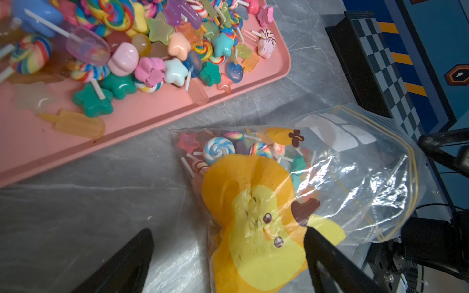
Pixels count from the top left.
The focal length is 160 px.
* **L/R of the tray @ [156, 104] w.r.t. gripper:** left
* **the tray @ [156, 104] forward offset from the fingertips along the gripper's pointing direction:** 3.2 in
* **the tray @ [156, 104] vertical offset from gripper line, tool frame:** up by 2.0 in
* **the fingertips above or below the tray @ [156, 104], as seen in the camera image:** below
